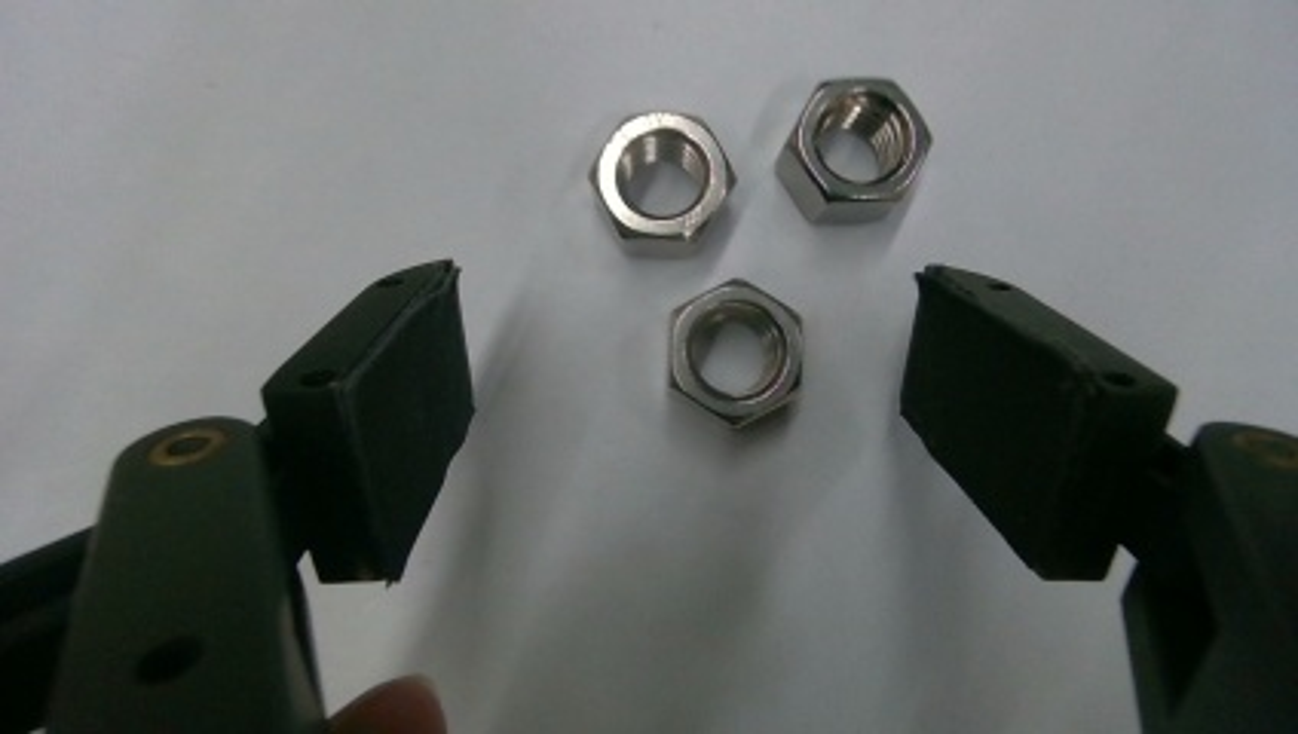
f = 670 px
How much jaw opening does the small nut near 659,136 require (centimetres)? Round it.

Around 2 cm across.

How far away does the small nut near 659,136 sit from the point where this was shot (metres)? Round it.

It's 0.11 m away.

